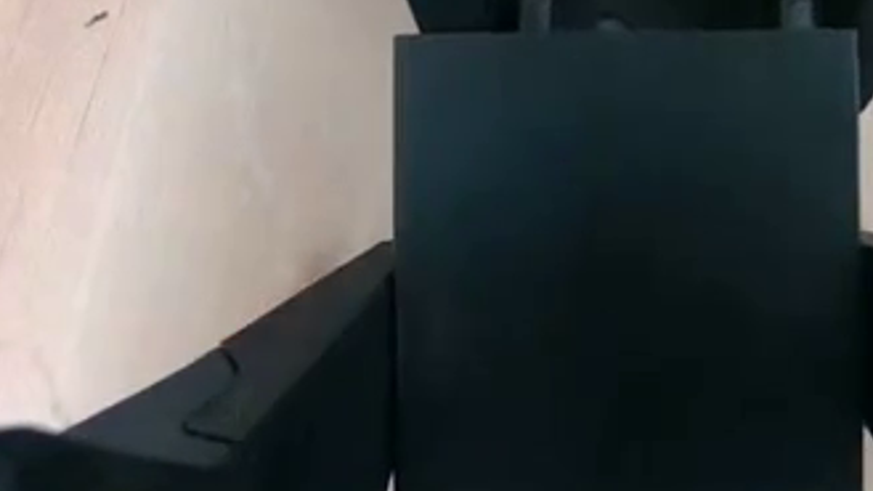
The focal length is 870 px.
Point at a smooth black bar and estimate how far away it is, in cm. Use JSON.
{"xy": [630, 338], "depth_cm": 9.0}
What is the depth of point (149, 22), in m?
0.15
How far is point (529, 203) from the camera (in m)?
0.09
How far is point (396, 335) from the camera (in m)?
0.09
